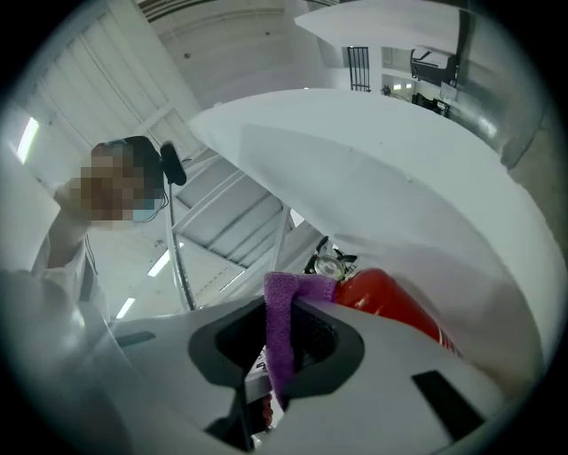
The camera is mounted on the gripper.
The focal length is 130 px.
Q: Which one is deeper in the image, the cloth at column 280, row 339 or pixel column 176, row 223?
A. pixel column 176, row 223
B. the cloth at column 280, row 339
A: A
